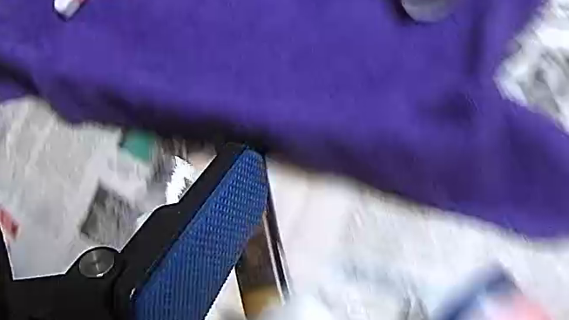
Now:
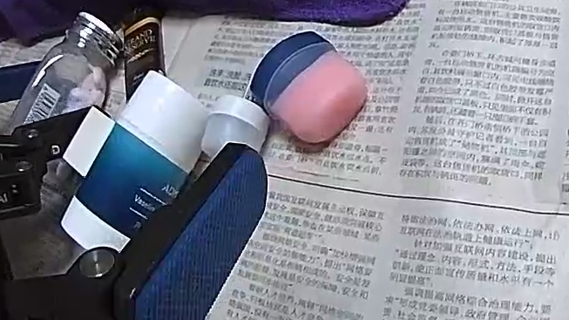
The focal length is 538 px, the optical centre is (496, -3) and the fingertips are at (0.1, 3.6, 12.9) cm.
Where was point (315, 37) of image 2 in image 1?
[497, 269]
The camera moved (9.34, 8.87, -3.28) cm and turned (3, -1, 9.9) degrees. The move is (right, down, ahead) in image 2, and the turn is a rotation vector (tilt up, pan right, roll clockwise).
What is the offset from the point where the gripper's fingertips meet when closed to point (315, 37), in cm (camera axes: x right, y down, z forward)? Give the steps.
In image 1: (497, 269)
Lens distortion: too large to triangulate
Estimated depth ≈ 19.6 cm
Right of the camera ≈ -6.9 cm
Down from the camera ≈ 1.5 cm
Offset = (right, down, depth) − fingertips = (-6.9, 1.5, 19.6) − (0.1, 3.6, 12.9) = (-7.0, -2.1, 6.7) cm
Between the fingers? no
